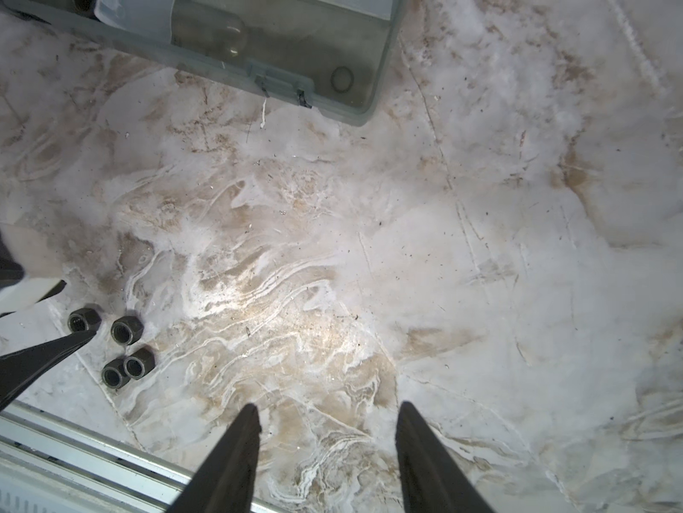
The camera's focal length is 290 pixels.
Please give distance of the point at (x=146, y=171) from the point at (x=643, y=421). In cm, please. 41.4 cm.
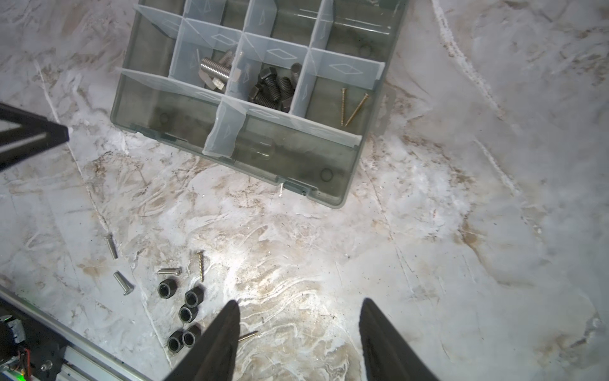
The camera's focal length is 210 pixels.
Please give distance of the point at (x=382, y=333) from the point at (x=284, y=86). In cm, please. 24.0 cm.
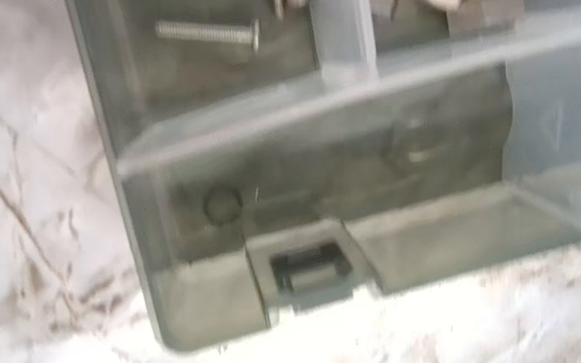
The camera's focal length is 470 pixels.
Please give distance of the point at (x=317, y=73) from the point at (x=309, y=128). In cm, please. 2.0 cm.
